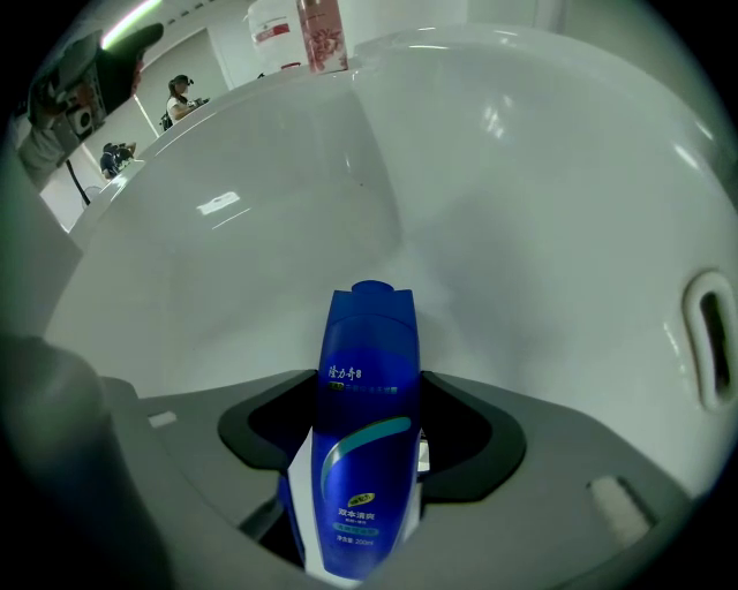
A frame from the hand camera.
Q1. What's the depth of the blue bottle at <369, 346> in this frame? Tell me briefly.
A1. Roughly 7.7 cm from the viewpoint.

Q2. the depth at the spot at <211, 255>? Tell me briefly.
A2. Somewhere near 14.5 cm.

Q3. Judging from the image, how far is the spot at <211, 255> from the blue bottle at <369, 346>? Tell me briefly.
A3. Somewhere around 19.1 cm.

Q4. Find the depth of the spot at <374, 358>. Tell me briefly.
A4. Maybe 7.4 cm.

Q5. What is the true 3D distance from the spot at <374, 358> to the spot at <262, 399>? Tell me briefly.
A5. About 4.8 cm.

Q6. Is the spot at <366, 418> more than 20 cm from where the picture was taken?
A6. no

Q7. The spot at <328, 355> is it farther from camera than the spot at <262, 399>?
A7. yes

